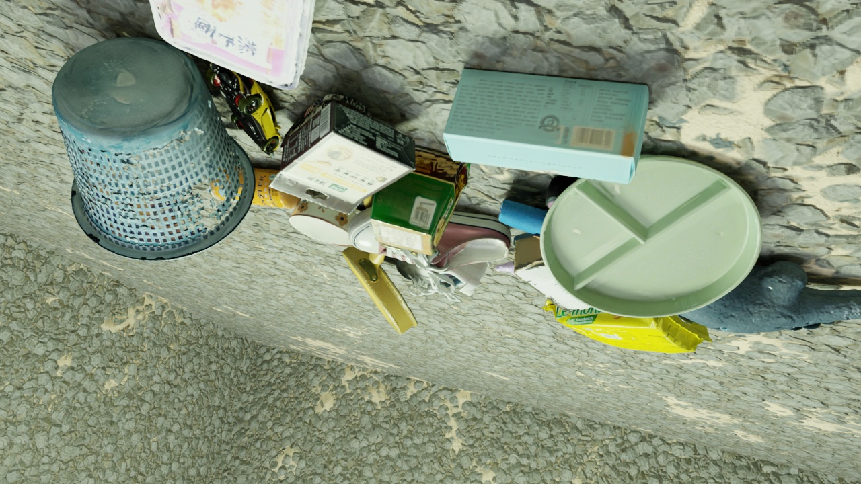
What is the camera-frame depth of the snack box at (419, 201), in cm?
78.1
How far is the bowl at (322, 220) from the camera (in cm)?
98.9
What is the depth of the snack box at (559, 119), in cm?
56.5
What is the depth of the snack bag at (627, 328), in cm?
106.5
